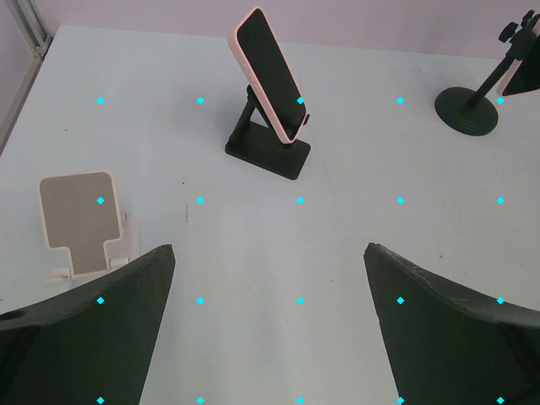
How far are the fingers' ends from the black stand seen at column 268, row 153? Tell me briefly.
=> 0.342 metres in a straight line.
